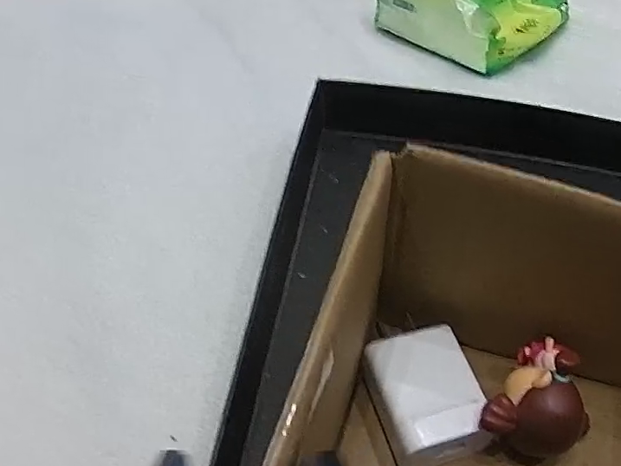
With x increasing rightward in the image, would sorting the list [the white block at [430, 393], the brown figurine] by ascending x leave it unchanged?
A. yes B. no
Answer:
A. yes
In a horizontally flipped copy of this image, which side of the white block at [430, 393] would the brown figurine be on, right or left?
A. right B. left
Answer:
B. left
